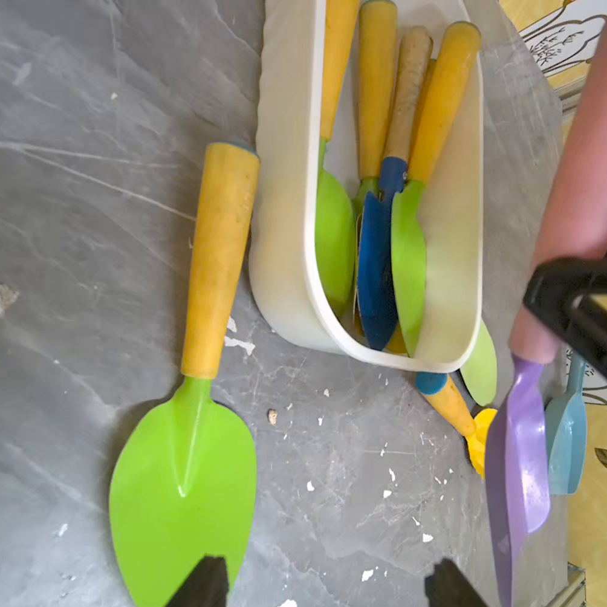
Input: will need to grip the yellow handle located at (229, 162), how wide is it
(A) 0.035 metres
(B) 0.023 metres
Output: B
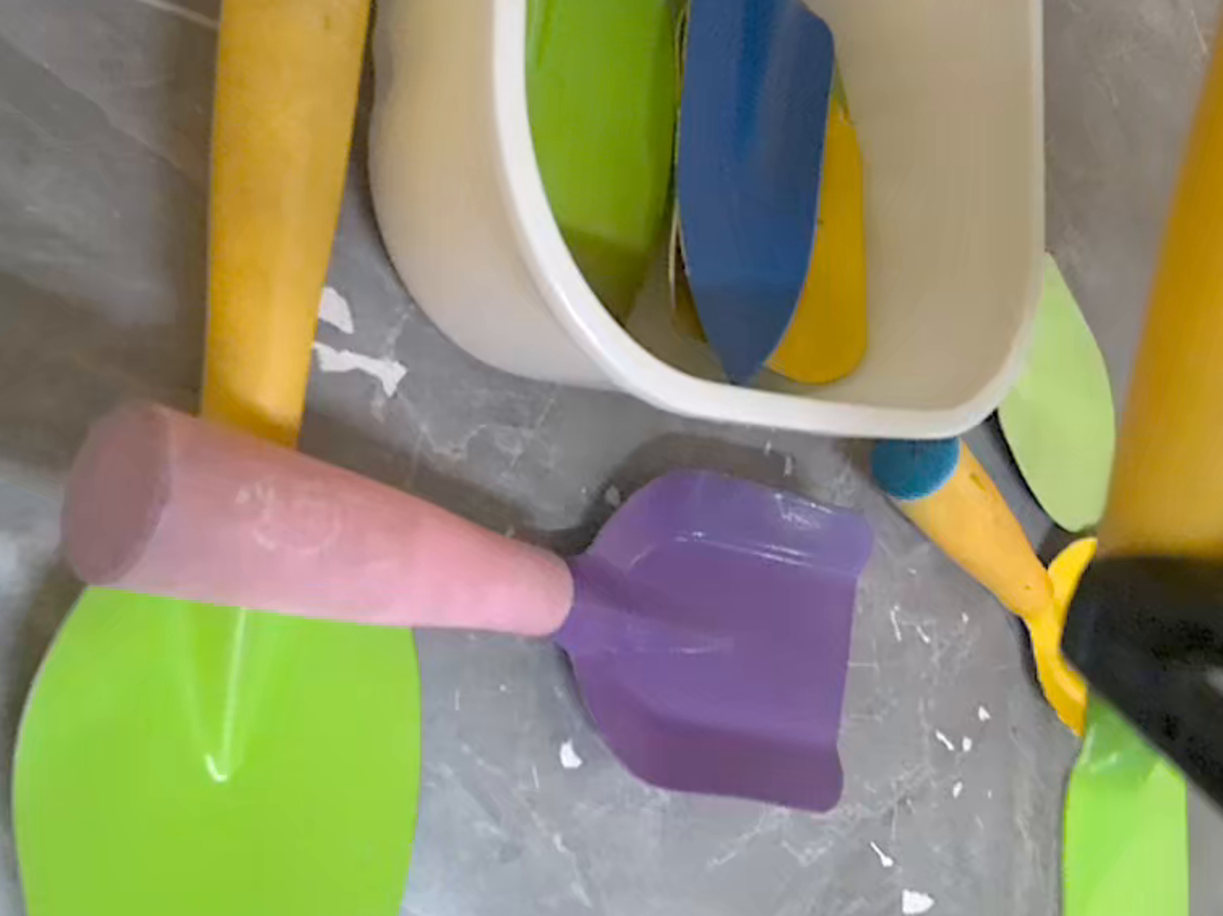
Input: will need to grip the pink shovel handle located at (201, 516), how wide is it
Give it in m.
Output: 0.024 metres
